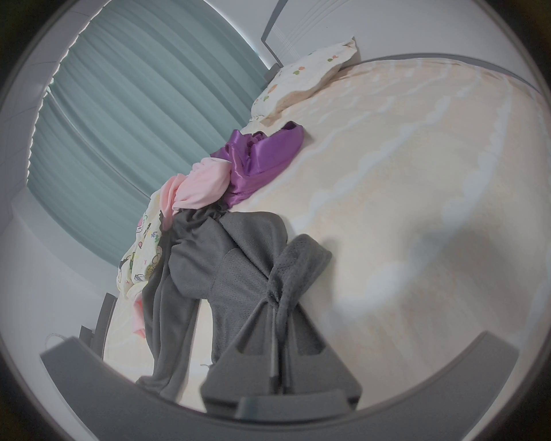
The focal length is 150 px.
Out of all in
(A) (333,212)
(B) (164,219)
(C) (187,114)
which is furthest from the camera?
(C) (187,114)

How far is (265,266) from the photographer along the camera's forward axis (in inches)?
3.92

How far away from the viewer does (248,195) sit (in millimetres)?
205

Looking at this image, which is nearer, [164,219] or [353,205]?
[353,205]

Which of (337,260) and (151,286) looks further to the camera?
(151,286)

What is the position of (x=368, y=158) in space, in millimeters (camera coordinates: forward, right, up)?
(113, 83, 56)

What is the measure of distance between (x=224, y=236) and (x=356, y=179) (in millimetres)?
126

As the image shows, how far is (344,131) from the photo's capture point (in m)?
0.160

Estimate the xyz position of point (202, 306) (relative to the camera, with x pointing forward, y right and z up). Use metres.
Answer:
(0.127, -0.072, -0.085)

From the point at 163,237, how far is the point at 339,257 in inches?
9.64

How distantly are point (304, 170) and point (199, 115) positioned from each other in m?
1.425

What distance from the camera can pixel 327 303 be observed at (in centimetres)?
7.3

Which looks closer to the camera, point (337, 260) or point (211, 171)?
point (337, 260)

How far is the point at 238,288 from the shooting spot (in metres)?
0.100

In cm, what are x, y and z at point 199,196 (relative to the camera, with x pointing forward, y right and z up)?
(19.7, -10.7, 3.4)

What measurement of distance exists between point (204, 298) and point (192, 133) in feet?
4.873

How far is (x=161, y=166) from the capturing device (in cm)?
118.9

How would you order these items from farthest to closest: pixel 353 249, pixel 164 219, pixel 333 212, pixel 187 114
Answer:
pixel 187 114 > pixel 164 219 > pixel 333 212 > pixel 353 249

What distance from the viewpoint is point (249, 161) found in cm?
19.0

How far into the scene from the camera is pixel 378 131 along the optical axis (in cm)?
12.3

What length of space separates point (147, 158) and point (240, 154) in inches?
61.74

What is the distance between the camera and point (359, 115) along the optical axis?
164 mm

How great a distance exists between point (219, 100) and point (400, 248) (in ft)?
5.056
